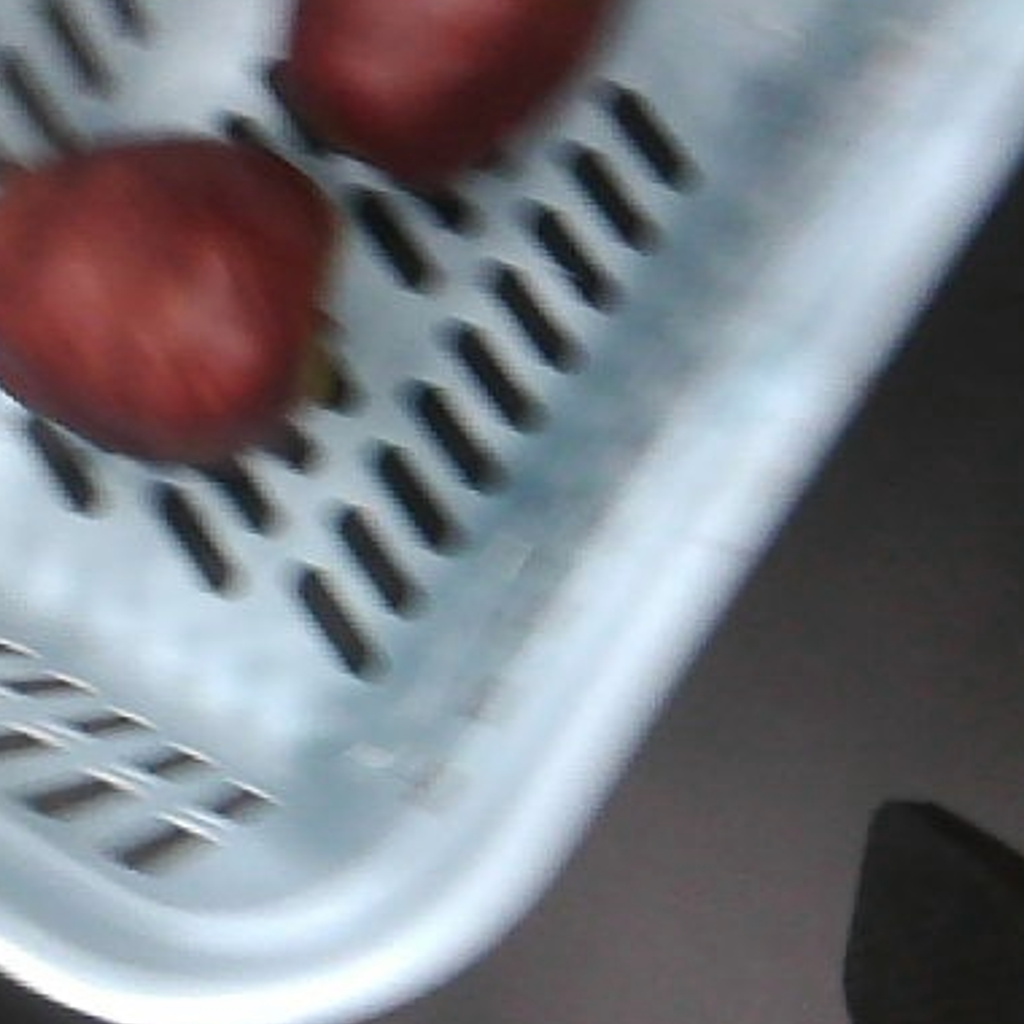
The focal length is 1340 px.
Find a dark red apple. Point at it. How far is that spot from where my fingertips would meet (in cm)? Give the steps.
Where the fingertips would meet: pixel (375, 905), depth ≈ 12.0 cm
Dark red apple: pixel (146, 273), depth ≈ 27.6 cm
Ahead = object depth - fingertip depth = 27.6 - 12.0 = 15.6 cm
Right of the fingertips ≈ -4.7 cm
Down from the fingertips ≈ -9.2 cm
Distance = sqrt(ahead^2 + right^2 + down^2) = sqrt(15.6^2 + (-4.7)^2 + (-9.2)^2) = 18.7 cm
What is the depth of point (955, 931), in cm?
10.4
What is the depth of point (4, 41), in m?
0.269
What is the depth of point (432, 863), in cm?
19.4
